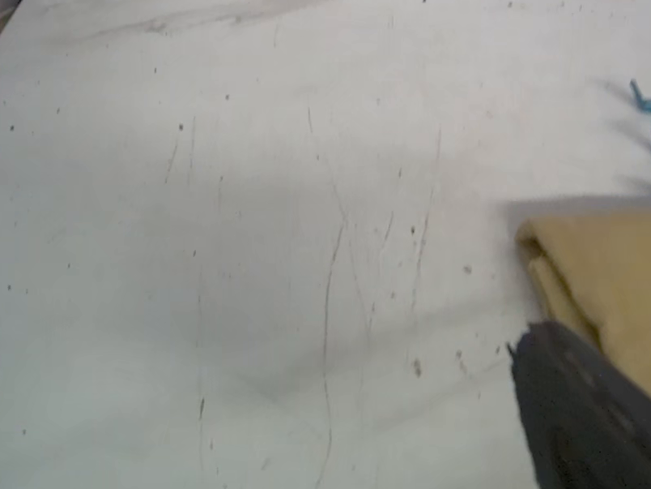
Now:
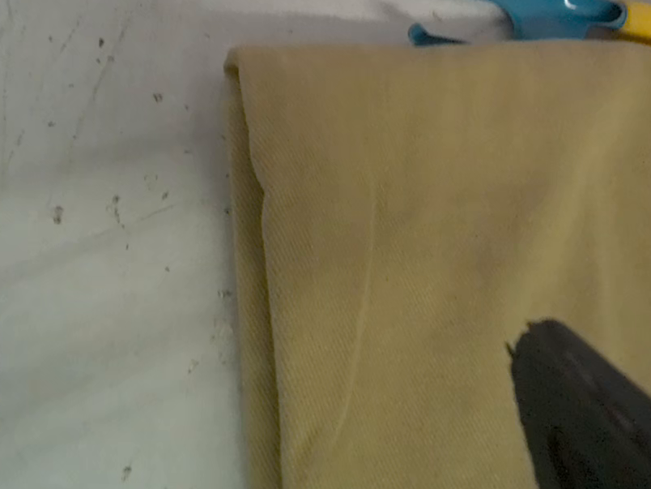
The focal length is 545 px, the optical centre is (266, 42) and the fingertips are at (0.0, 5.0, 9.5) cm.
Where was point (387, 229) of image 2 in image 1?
out of view
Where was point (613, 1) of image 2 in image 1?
out of view
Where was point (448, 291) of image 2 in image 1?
out of view
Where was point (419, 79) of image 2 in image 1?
out of view
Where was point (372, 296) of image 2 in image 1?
out of view
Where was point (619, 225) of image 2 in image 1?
out of view
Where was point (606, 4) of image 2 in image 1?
out of view
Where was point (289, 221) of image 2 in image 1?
[629, 357]
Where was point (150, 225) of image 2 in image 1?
[492, 376]
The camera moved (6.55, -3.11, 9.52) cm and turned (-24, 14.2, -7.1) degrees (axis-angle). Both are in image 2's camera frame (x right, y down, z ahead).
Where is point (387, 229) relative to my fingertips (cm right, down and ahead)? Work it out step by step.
Match in image 1: out of view, so can't triangulate
Depth by eye ≈ 19.3 cm
Right of the camera ≈ 4.3 cm
Down from the camera ≈ 6.2 cm
Offset = (right, down, depth) − fingertips = (4.3, 6.2, 19.3) − (0.0, 5.0, 9.5) = (4.3, 1.2, 9.8) cm
If I closed now, would that point be between the fingertips? no
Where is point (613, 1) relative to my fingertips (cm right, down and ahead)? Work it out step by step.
Match in image 1: out of view, so can't triangulate
Depth by eye ≈ 27.0 cm
Right of the camera = (x − centre x) × depth / focal length = (613 − 266) × 27.0 / 545 = 17.2 cm
Down from the camera = (y − centre y) × depth / focal length = (1 − 42) × 27.0 / 545 = -2.0 cm
Offset = (right, down, depth) − fingertips = (17.2, -2.0, 27.0) − (0.0, 5.0, 9.5) = (17.2, -7.0, 17.5) cm
If I closed now, would that point be between the fingertips? no
